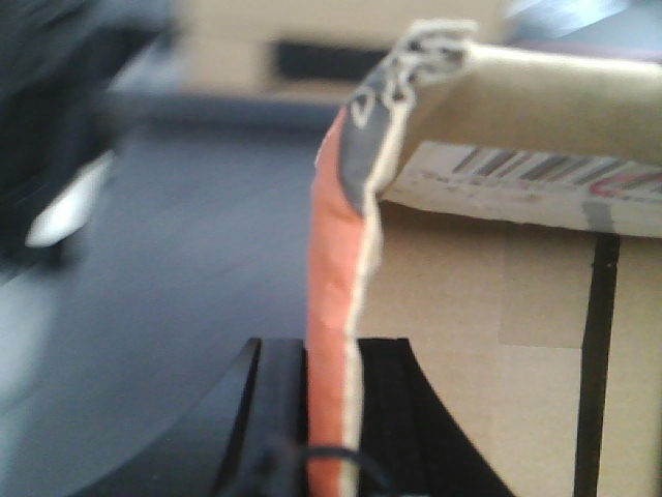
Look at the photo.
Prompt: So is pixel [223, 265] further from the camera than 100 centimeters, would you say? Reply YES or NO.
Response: NO

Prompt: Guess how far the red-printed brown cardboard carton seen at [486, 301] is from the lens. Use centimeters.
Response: 21.8

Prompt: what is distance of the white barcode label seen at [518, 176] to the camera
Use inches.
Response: 5.1

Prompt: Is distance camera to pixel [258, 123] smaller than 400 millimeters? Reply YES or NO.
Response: NO

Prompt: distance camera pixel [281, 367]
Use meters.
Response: 0.090

